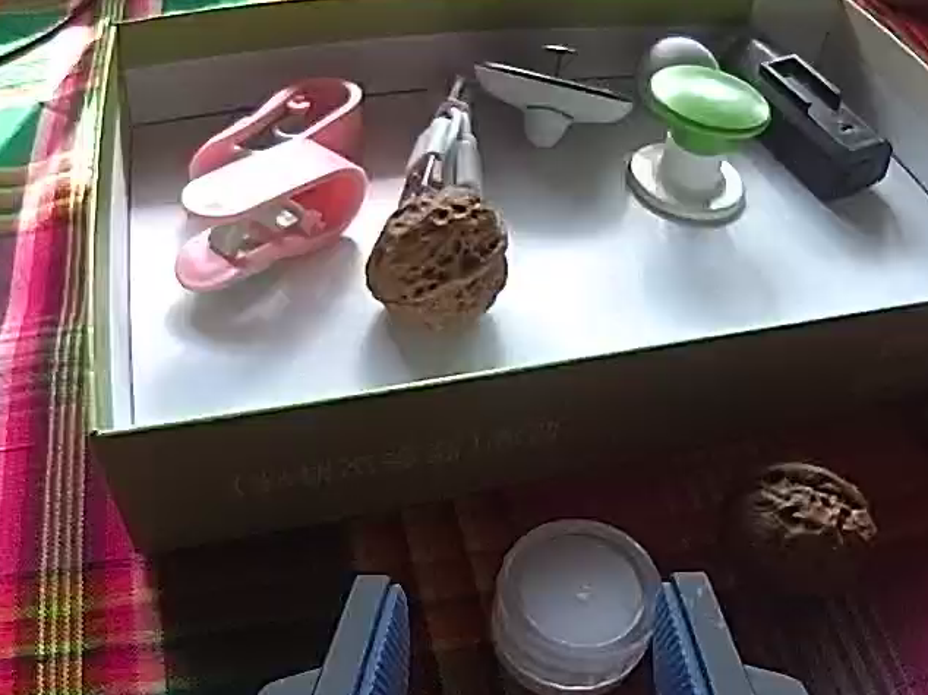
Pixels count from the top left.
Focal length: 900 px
Along the image's vertical axis, the green lid is displaced from the walnut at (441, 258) in this direction: up.
The photo shows the walnut, relative to the green lid, on the left.
